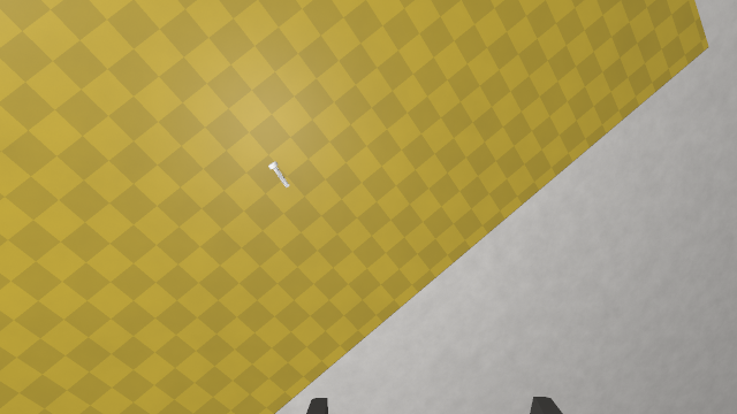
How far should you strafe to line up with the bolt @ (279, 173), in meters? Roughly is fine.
left 0.09
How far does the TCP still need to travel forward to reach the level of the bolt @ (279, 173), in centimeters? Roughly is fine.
22
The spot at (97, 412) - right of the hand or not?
No
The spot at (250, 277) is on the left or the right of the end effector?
left
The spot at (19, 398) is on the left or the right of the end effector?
left
